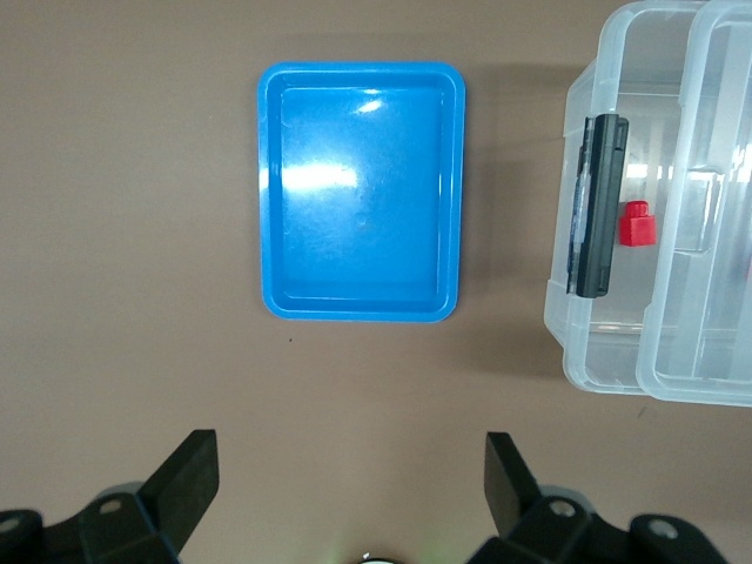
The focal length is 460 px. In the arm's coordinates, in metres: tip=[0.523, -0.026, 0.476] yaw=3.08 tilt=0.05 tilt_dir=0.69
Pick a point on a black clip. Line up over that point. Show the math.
Black clip: at (597, 206)
Where the gripper would land: (385, 289)
Error right in the image ≈ 0.215 m
Error up in the image ≈ 0.101 m
Image right, in the arm's axes = (cos(yaw), sin(yaw)) = (cos(3.08), sin(3.08)) = (-0.998, 0.062)
Image up, in the arm's axes = (-sin(yaw), cos(yaw)) = (-0.062, -0.998)
Move = error right × image right + error up × image up = 0.215 × (-0.998, 0.062) + 0.101 × (-0.062, -0.998) = (-0.221, -0.087) m
New position = tip + move = (0.523, -0.026) + (-0.221, -0.087) = (0.302, -0.113) m
Length of the move = √((-0.221)² + (-0.087)²) = 0.238 m
Lined up before the move (within 0.02 m)? 0.238 ≥ 0.02, so no
